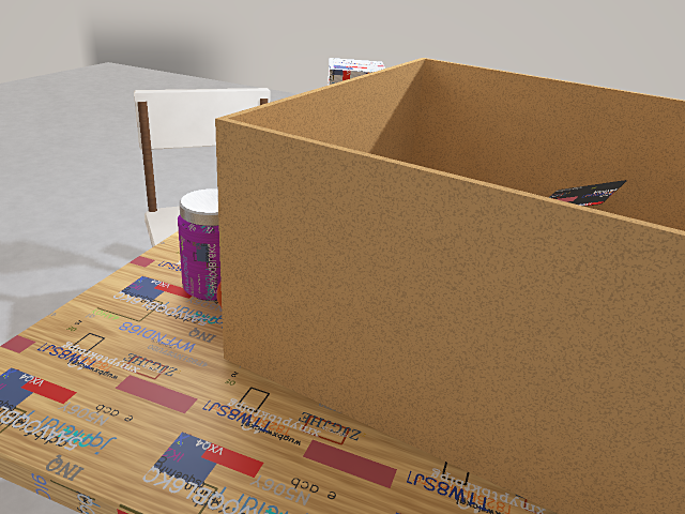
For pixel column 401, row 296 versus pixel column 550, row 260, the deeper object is pixel column 401, row 296.
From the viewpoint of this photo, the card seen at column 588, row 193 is 60.1 centimetres away.
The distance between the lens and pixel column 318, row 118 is 51.7 centimetres.
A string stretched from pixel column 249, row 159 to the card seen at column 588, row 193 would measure 38.8 centimetres.
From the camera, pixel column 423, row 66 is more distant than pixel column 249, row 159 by 30.8 centimetres.
